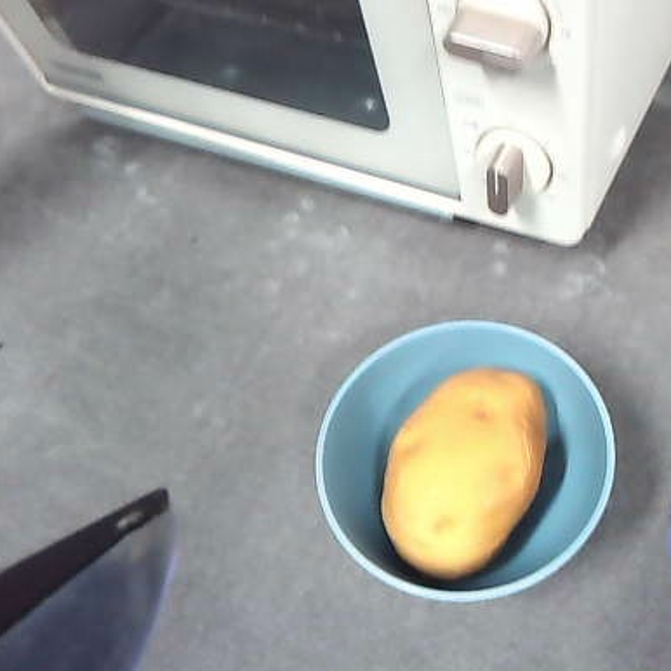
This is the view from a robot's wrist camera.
Needed: the hand-frame displacement taking the fingertips to the oven at (602,49).
1) 2.7 inches to the left; 2.9 inches down; 8.1 inches forward
2) 2.7 inches to the right; 2.9 inches down; 8.1 inches forward
3) 2.7 inches to the left; 2.9 inches up; 8.1 inches forward
4) 2.7 inches to the right; 2.9 inches up; 8.1 inches forward
4
In the direction the gripper is pointing, how far off is the blue bowl at (350,468)?
1) 3.3 inches
2) 16.0 inches
3) 34.9 inches
4) 7.3 inches
4
Relative to the TCP, is the potato at (463,471) off to the right?
1) No
2) Yes
2
Ignoring left-right and up-down, how far ahead of the fingers along the gripper's pointing direction is the potato at (463,471)?
1) 29.2 inches
2) 13.4 inches
3) 6.2 inches
3
Quick one: lateral offset from the jaws to the blue bowl at (350,468)?
1) 1.2 inches to the right
2) 1.2 inches to the left
2
